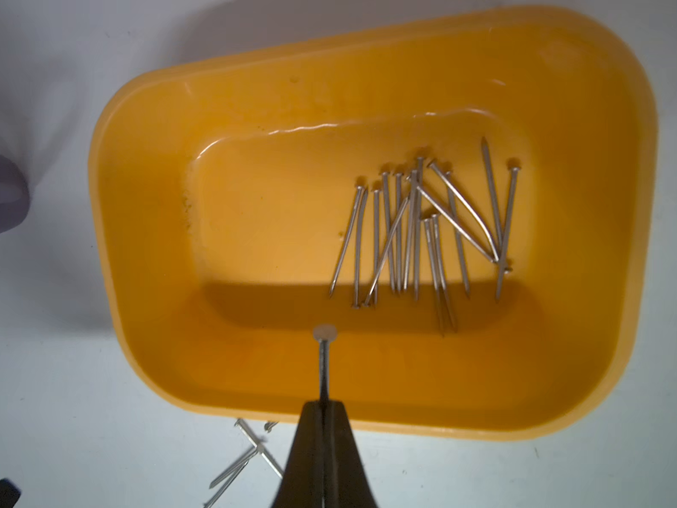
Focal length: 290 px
Prompt: I'm curious how long the storage box is. (in cm)
Response: 24.2 cm

Prompt: Width of the storage box please. (in cm)
Response: 16.6 cm

